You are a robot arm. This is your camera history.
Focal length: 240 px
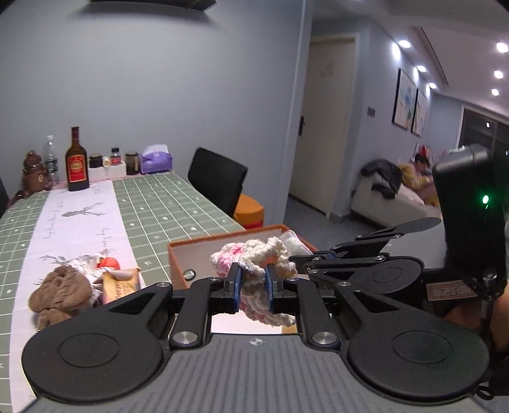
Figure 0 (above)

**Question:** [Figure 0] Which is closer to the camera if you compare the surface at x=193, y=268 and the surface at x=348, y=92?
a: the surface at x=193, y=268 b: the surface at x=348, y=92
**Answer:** a

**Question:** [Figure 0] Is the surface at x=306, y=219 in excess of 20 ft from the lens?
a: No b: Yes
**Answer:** a

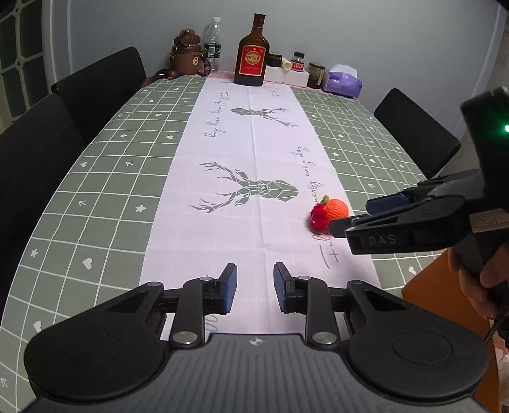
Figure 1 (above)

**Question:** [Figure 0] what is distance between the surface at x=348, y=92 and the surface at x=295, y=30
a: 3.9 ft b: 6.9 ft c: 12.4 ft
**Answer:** a

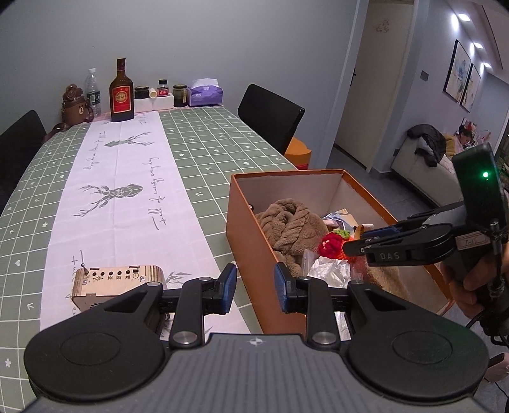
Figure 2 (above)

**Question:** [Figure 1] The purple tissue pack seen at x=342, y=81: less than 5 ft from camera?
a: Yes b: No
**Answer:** a

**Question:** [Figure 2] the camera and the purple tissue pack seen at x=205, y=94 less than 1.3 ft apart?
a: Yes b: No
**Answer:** b

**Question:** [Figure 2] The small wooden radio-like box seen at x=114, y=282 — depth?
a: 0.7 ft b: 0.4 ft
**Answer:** a

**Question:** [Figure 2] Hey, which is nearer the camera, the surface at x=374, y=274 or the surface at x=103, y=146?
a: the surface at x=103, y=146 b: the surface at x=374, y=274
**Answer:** b

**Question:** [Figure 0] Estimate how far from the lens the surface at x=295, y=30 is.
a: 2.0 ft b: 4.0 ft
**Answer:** b

